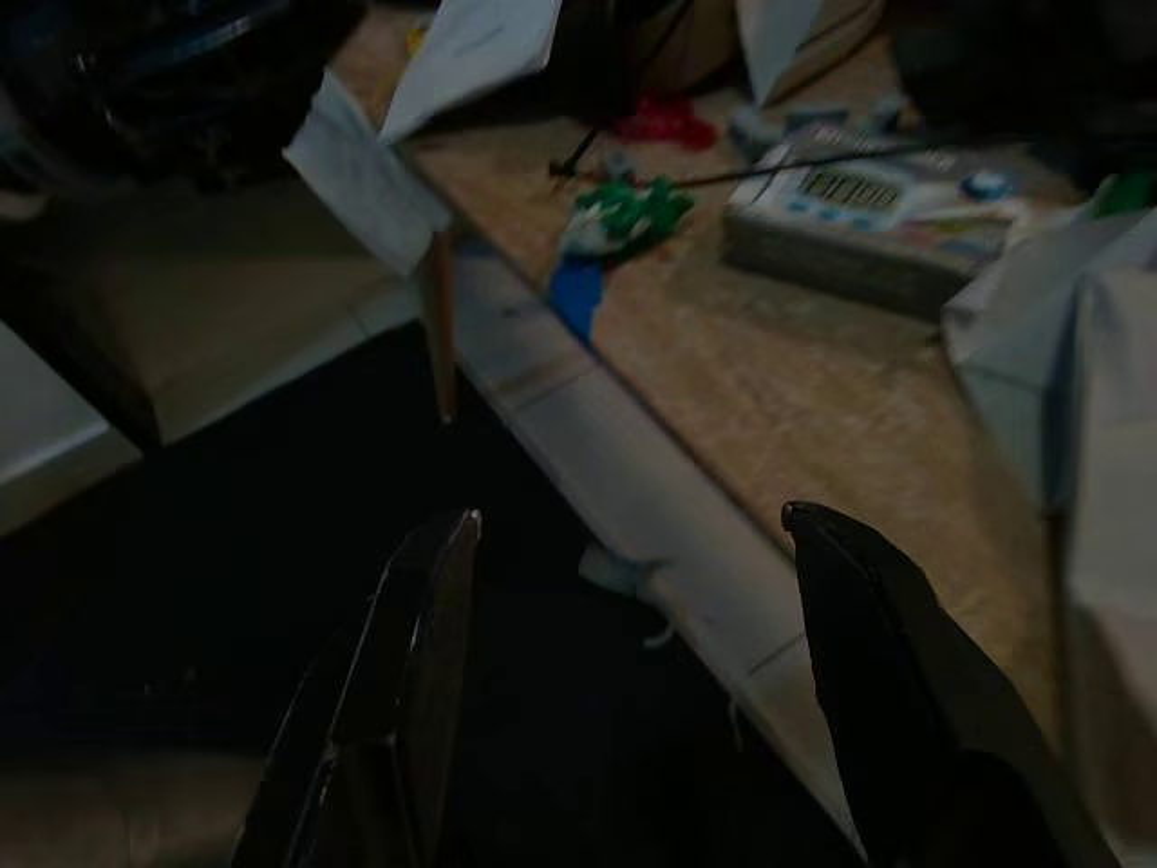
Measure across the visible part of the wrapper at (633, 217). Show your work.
True span ≈ 4.0 cm
Endpoints: (570, 217), (682, 217)
Span in the image = 682 − 570 = 112 px
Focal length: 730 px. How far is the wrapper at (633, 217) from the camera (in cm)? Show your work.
Distance = focal length × true span ÷ span in the image = 730 × 4.0 ÷ 112 = 26.1 cm
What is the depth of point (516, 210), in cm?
29.3
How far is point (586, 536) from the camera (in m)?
0.97
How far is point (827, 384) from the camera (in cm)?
20.4
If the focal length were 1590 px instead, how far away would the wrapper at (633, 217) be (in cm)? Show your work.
Distance = focal length × true span ÷ span in the image = 1590 × 4.0 ÷ 112 = 56.8 cm
